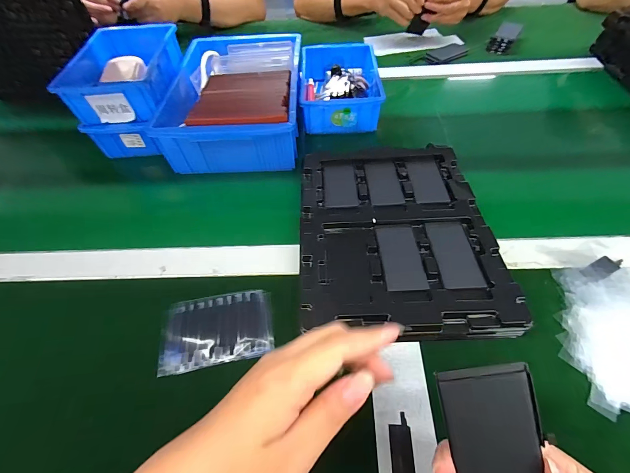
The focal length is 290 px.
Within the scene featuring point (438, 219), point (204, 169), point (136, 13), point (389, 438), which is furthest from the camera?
point (136, 13)

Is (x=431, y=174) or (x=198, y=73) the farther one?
(x=198, y=73)

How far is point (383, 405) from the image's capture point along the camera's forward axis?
0.265 metres

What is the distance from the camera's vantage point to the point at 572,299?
1.027 ft

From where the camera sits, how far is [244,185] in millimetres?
1078

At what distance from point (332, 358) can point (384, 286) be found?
0.161m

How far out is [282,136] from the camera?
0.409m

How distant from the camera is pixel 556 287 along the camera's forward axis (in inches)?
12.72

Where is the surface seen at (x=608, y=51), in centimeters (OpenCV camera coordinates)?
(57.9, -36.5, 57.9)

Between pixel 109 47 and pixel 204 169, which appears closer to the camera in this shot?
pixel 204 169

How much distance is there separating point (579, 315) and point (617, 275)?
3.12 inches

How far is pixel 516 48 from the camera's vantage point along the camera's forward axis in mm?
650

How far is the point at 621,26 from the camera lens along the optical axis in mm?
566

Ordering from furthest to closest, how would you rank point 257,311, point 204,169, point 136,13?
point 136,13 → point 204,169 → point 257,311

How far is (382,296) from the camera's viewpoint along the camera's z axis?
29.9 centimetres

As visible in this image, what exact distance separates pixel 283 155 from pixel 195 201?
2.355ft

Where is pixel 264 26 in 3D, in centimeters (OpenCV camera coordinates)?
(-14.4, -59.4, 83.0)

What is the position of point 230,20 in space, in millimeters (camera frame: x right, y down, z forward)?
(-225, -575, 780)

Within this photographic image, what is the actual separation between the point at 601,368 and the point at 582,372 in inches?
0.73

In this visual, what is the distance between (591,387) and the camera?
0.268 m

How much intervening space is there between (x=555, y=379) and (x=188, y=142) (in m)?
0.512

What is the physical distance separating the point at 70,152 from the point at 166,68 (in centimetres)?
66.7
